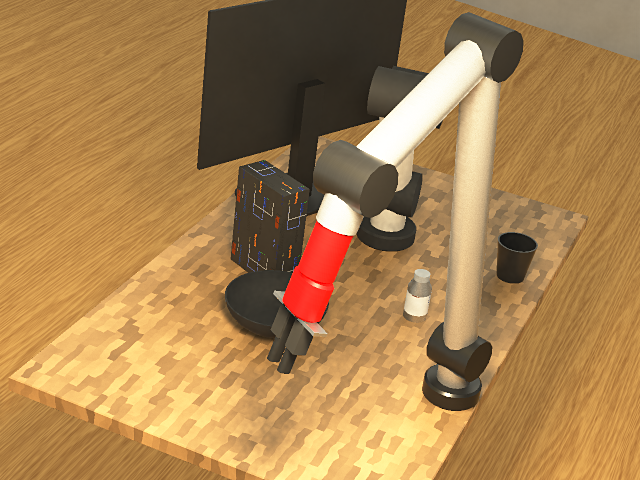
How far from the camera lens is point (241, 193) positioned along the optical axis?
2.411 metres

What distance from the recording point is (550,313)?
148.29 inches

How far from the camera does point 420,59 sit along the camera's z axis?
17.983 ft

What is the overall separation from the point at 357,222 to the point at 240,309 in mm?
715

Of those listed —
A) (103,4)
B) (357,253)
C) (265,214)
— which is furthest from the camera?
(103,4)

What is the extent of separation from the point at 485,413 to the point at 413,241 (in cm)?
84.3

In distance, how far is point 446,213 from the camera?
2.776 m

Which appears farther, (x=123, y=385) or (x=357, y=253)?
(x=357, y=253)

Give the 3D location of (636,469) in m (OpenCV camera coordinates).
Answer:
(0.805, 0.583, 3.162)

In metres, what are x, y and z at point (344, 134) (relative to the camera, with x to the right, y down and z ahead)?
(0.093, -0.400, 4.711)

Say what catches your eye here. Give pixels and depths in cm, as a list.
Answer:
- box [268,219]: 236.4 cm
- cup [514,256]: 250.0 cm

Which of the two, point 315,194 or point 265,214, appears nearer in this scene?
point 265,214

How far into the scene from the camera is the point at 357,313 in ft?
7.809

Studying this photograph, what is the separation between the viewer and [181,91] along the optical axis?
4885 mm

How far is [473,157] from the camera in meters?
1.866

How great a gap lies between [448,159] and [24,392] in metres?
2.773

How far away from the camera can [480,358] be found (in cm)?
211.8

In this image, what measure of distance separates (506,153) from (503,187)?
11.62 inches
